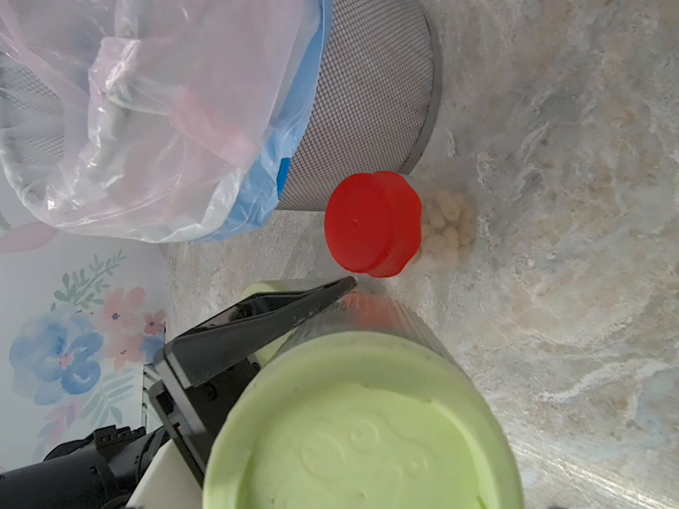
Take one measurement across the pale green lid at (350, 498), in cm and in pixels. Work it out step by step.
Physical size ≈ 7.5 cm
Endpoints: (204, 498), (521, 498)
Size in the image = 521 - 204 = 317 px
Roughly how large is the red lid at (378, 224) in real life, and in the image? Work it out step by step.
Physical size ≈ 7.1 cm
Endpoints: (324, 224), (420, 224)
Size in the image = 420 - 324 = 96 px
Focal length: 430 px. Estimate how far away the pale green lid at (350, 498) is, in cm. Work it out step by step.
Depth = focal length * physical size / size in the image = 430 * 7.5 / 317 = 10.2 cm
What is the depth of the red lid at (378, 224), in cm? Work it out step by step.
Depth = focal length * physical size / size in the image = 430 * 7.1 / 96 = 31.8 cm
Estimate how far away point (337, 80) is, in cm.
28.7
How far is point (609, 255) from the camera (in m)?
0.313
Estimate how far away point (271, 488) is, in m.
0.106
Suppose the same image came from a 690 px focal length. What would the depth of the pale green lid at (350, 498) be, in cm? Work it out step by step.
Depth = focal length * physical size / size in the image = 690 * 7.5 / 317 = 16.3 cm
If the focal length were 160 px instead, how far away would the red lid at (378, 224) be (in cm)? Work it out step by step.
Depth = focal length * physical size / size in the image = 160 * 7.1 / 96 = 11.8 cm
